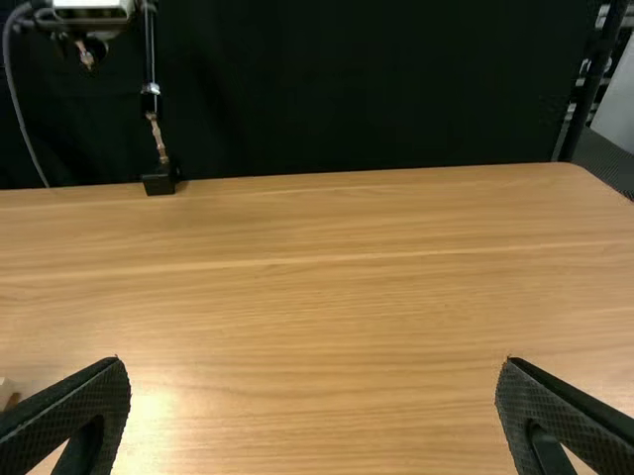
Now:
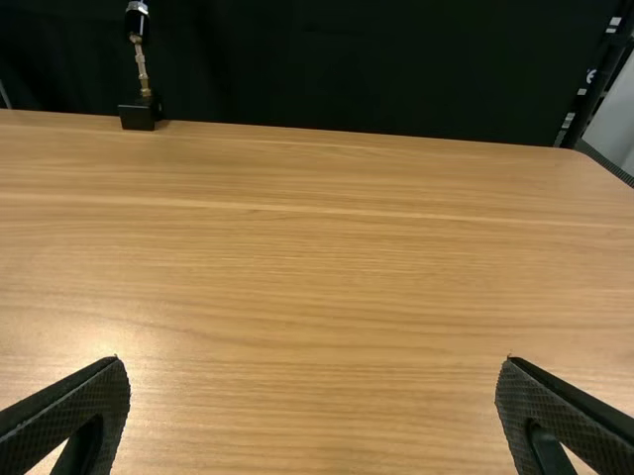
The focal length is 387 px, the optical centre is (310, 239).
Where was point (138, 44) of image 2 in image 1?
[153, 120]
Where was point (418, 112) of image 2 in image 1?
[417, 138]
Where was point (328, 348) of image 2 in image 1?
[346, 394]
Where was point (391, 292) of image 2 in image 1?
[400, 334]
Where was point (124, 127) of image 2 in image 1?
[148, 193]
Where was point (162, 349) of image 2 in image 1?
[206, 409]
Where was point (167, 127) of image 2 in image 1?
[187, 188]
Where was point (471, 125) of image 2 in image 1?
[470, 143]
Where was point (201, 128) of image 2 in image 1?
[217, 186]
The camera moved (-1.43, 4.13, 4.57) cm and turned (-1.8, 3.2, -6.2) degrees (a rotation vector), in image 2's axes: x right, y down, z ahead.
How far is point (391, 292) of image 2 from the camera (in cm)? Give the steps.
Same point in image 1: (400, 334)
Lens distortion: small
With the camera's turn undone = (400, 334) rotated by (1.8, -3.2, 6.2) degrees = (367, 328)
Disparity in y = 328 - 292 = 36 px
Pixels from centre = 328 - 239 = 89 px
Depth = (focal length × move down - pixels from centre × move ahead) / disparity = (387 × 4.13 - 89 × 4.57) / 36 = (1598.31 - 406.73) / 36 = 1191.58 / 36 = 33.1 cm
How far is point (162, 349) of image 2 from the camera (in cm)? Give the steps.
Same point in image 1: (206, 409)
Lens distortion: small
With the camera's turn undone = (206, 409) rotated by (1.8, -3.2, 6.2) degrees = (167, 384)
Disparity in y = 384 - 349 = 35 px
Pixels from centre = 384 - 239 = 145 px
Depth = (focal length × move down - pixels from centre × move ahead) / disparity = (387 × 4.13 - 145 × 4.57) / 35 = (1598.31 - 662.65) / 35 = 935.66 / 35 = 26.7 cm
